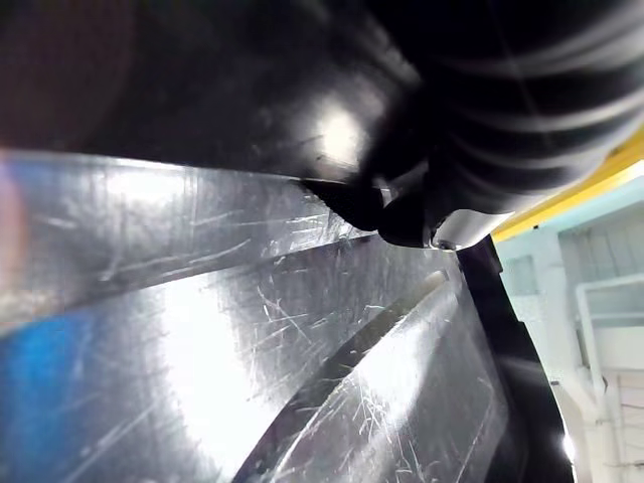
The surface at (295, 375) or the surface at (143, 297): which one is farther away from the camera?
surface at (295, 375)

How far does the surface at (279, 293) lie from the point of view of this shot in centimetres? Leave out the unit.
9.5

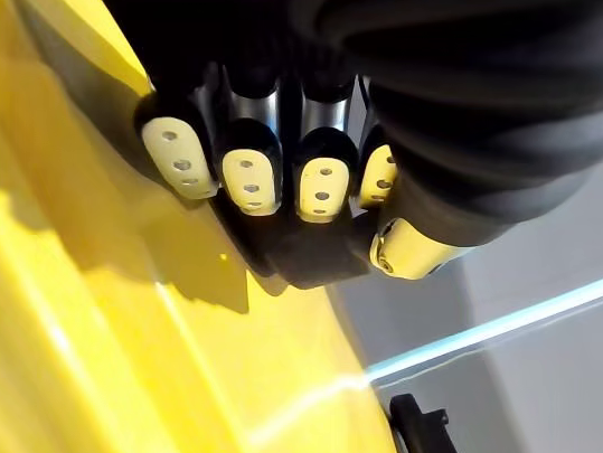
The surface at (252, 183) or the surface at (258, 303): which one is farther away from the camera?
surface at (258, 303)

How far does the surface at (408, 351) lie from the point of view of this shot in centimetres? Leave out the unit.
83.9

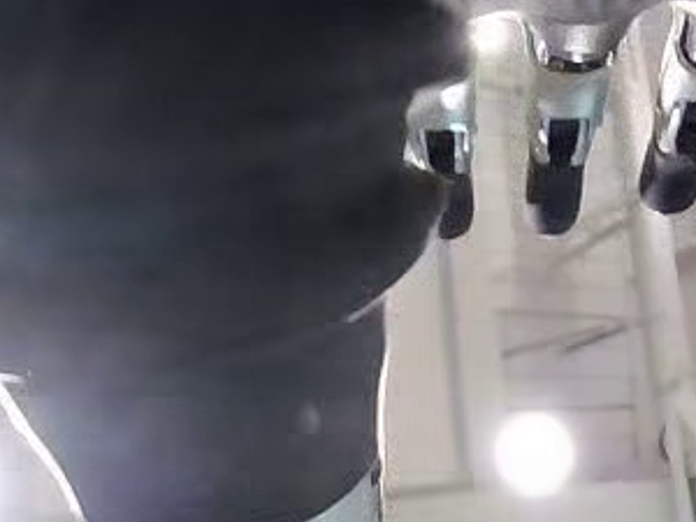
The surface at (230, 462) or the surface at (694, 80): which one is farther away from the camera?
surface at (694, 80)

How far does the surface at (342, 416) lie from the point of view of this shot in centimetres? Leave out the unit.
7.6

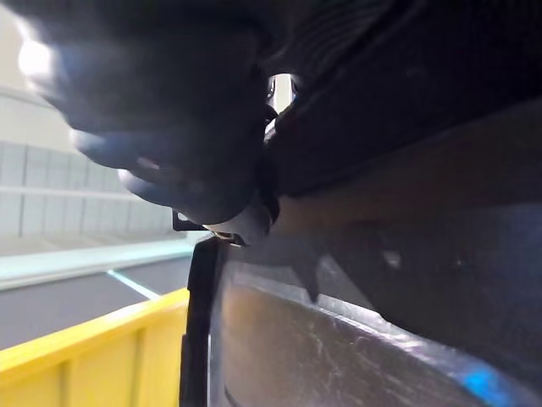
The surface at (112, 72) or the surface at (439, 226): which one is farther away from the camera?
surface at (439, 226)

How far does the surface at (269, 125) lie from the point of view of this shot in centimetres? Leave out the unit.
8.9

